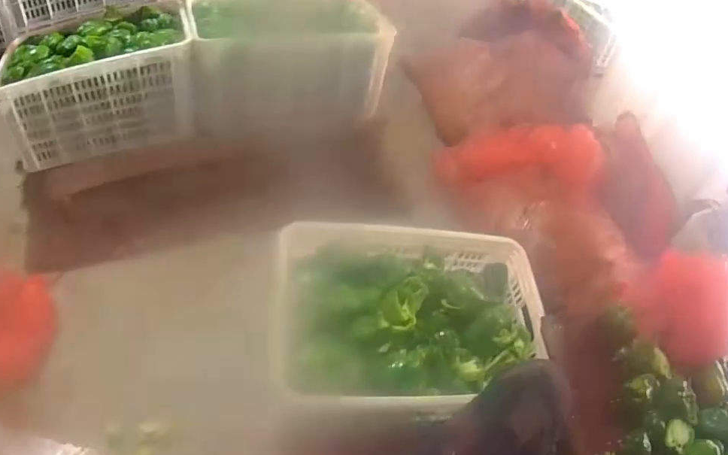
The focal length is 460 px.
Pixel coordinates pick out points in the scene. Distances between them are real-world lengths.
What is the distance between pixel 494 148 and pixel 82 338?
113.8cm

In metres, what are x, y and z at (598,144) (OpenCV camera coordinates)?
(0.670, -0.255, 1.177)

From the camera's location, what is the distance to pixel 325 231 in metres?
0.819

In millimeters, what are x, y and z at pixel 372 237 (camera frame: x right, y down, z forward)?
(15, 18, 836)

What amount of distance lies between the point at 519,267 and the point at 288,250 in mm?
479

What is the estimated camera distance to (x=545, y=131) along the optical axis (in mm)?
1229

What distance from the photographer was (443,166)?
120.3 cm

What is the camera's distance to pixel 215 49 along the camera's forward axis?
1.051m

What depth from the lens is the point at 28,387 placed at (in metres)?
0.779

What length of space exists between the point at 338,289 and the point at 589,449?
0.497 meters

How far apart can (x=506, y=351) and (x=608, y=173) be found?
60.1cm

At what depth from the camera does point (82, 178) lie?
102.4 centimetres

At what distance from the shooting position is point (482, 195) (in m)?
1.088

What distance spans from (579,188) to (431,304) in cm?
54.0

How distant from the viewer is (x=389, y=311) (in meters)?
0.776

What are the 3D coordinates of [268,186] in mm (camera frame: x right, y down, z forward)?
(-229, -103, 1118)

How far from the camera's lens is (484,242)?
0.959 m
